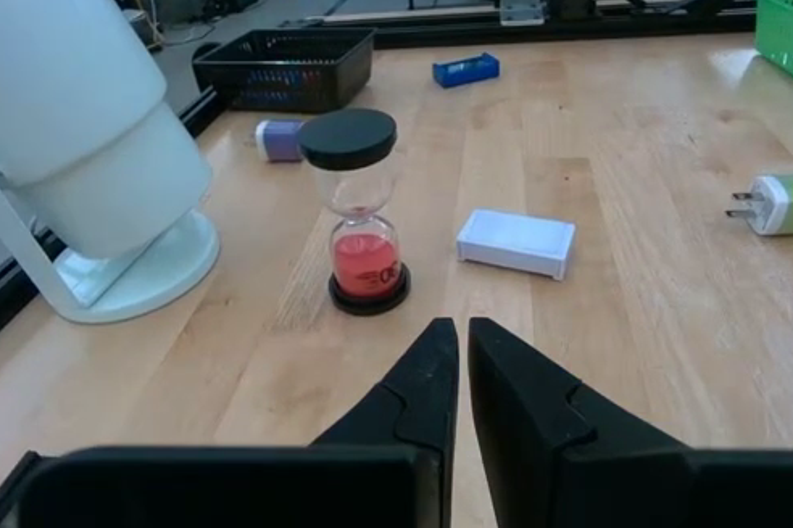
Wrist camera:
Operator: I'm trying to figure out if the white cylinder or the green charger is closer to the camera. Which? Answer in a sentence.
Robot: The closer one is the white cylinder.
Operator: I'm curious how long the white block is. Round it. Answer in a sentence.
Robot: It comes to about 6 centimeters.
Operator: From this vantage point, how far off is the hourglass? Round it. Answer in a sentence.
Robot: I'd say 25 centimeters.
